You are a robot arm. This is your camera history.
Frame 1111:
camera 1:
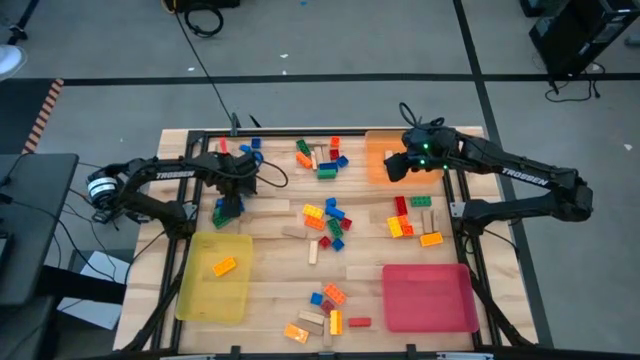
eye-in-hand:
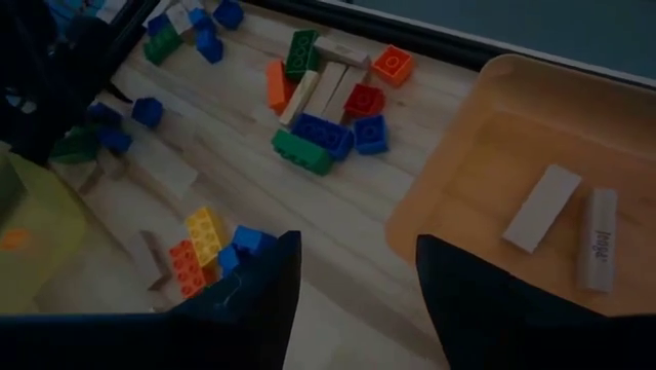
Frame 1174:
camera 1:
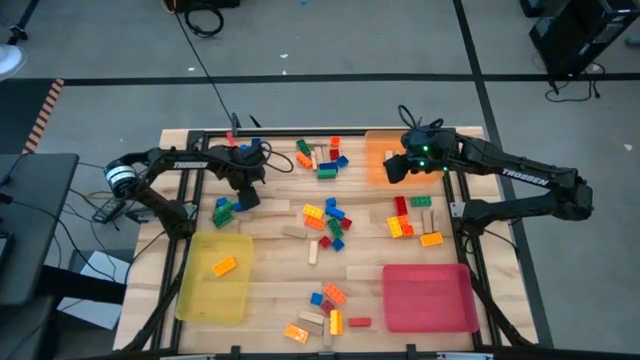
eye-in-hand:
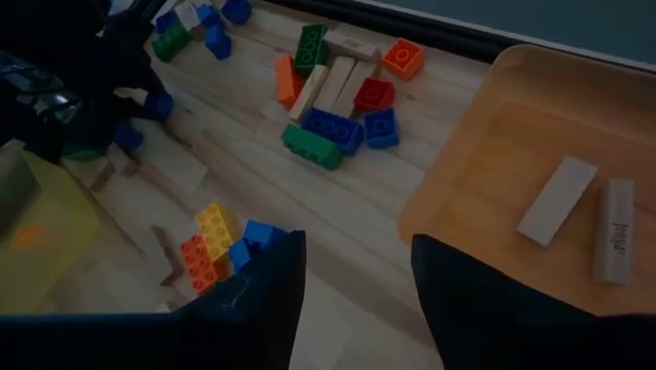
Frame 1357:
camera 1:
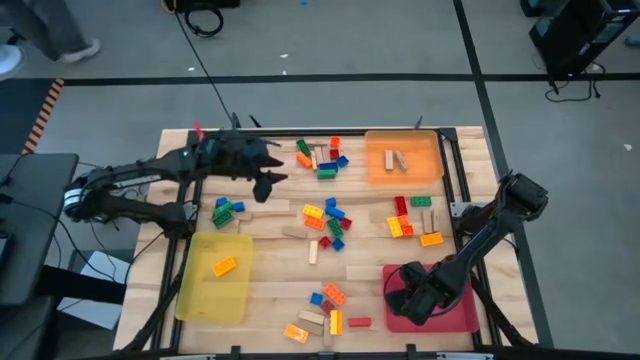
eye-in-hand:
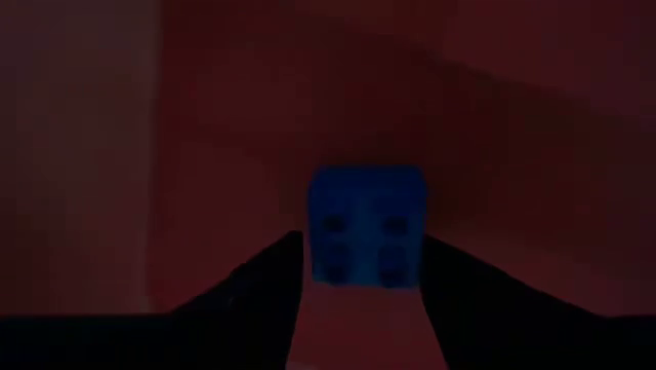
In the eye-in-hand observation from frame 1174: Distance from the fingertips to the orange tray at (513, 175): 244 mm.
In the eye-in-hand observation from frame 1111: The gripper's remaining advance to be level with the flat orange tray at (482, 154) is 211 mm.
